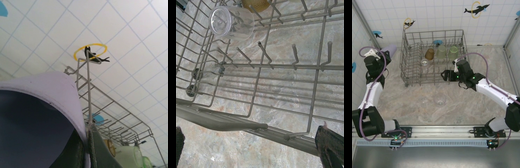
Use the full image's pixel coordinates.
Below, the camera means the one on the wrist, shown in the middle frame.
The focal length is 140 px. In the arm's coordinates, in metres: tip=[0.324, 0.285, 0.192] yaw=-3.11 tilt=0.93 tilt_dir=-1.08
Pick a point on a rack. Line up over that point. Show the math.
Rack: at (260, 66)
Going straight down, the gripper lands at: (265, 134)
Offset right in the image ≈ -0.058 m
Offset up in the image ≈ 0.135 m
Image right, in the arm's axes = (cos(yaw), sin(yaw)) = (cos(-3.11), sin(-3.11)) = (-1.000, -0.032)
Image up, in the arm's axes = (-sin(yaw), cos(yaw)) = (0.032, -1.000)
Move = offset right × image right + offset up × image up = -0.058 × (-1.000, -0.032) + 0.135 × (0.032, -1.000) = (0.062, -0.133) m
Target = tip + move = (0.324, 0.285) + (0.062, -0.133) = (0.386, 0.152) m
Distance to move = √(0.062² + (-0.133)²) = 0.147 m
Lined up to begin with (within 0.02 m)? 0.147 ≥ 0.02, so no
